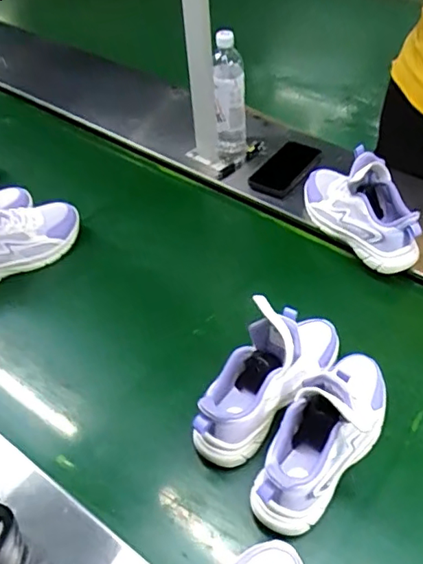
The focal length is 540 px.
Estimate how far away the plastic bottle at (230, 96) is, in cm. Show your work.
Opposite edges: (227, 28), (231, 162)
Physical size across the view ≈ 24.2 cm
Size in pixels = sqrt((231 - 227)^2 + (162 - 28)^2) = 134 px
Depth = focal length * physical size / size in pixels = 540 * 24.2 / 134 = 97.5 cm
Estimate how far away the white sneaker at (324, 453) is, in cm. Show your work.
Opposite edges: (375, 361), (258, 520)
Physical size across the view ≈ 23.5 cm
Size in pixels = sqrt((375 - 258)^2 + (520 - 361)^2) = 197 px
Depth = focal length * physical size / size in pixels = 540 * 23.5 / 197 = 64.4 cm
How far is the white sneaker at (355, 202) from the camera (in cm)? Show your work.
Opposite edges: (323, 167), (395, 273)
Physical size across the view ≈ 20.5 cm
Size in pixels = sqrt((395 - 323)^2 + (273 - 167)^2) = 128 px
Depth = focal length * physical size / size in pixels = 540 * 20.5 / 128 = 86.5 cm
